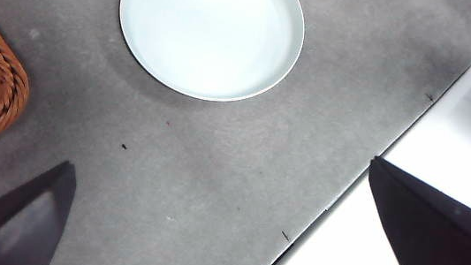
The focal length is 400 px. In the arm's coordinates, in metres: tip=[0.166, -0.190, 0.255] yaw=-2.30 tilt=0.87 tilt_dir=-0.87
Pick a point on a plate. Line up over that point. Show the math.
Plate: at (212, 18)
Where the gripper would land: (178, 248)
Gap right in the image ≈ 0.023 m
Gap up in the image ≈ 0.220 m
Image right, in the arm's axes = (cos(yaw), sin(yaw)) = (cos(-2.30), sin(-2.30)) = (-0.666, -0.746)
Image up, in the arm's axes = (-sin(yaw), cos(yaw)) = (0.746, -0.666)
Move = gap right × image right + gap up × image up = 0.023 × (-0.666, -0.746) + 0.220 × (0.746, -0.666) = (0.149, -0.164) m
New position = tip + move = (0.166, -0.190) + (0.149, -0.164) = (0.315, -0.354) m
Distance to move = √(0.149² + (-0.164)²) = 0.222 m
Already lined up (within 0.02 m)? 0.222 ≥ 0.02, so no
